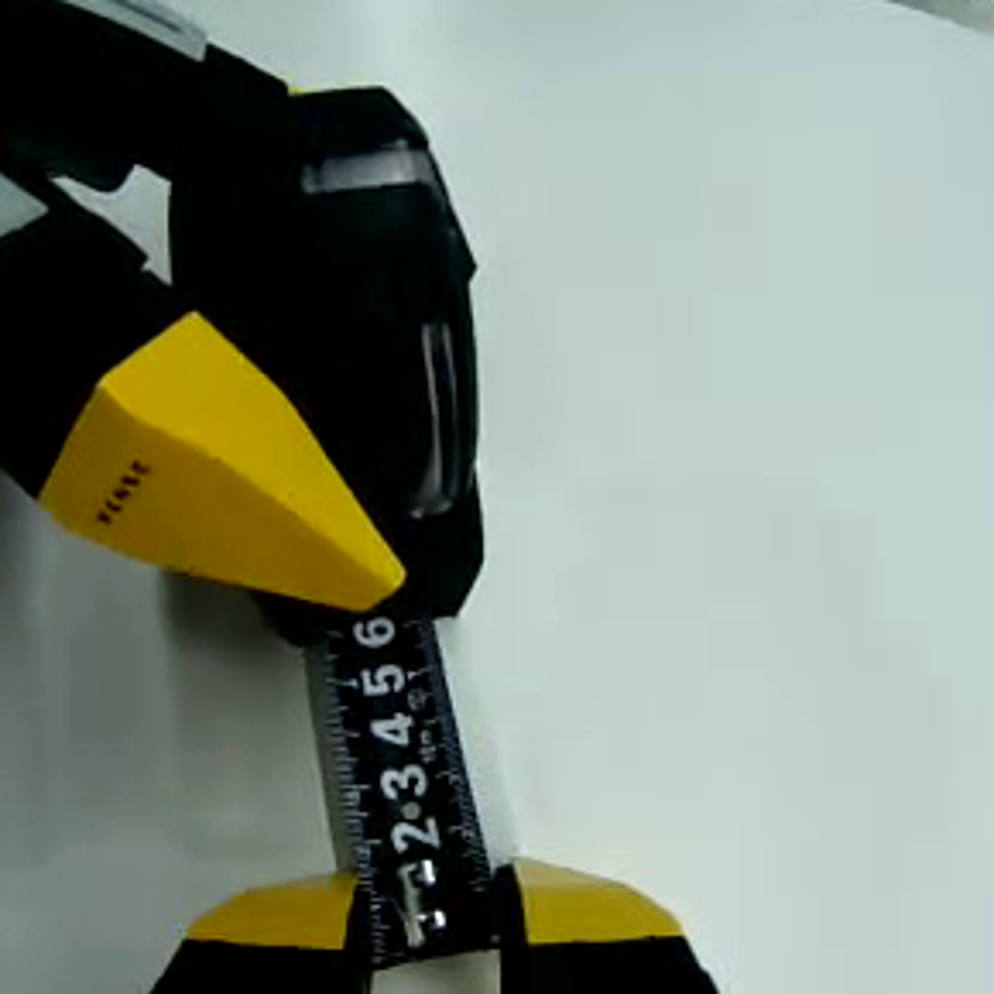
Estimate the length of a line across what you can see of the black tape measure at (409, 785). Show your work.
Actual span ~ 2.2 cm
Endpoints: (334, 803), (465, 773)
Apparent span = sqrt((465 - 334)**2 + (803 - 773)**2) = 134 px
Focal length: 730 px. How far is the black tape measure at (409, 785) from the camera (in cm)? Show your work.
Depth = focal length * actual span / apparent span = 730 * 2.2 / 134 = 12.0 cm
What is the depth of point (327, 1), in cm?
31.5
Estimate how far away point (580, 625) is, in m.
0.150
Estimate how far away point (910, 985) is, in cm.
10.6
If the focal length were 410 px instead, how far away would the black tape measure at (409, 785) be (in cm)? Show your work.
Depth = focal length * actual span / apparent span = 410 * 2.2 / 134 = 6.7 cm
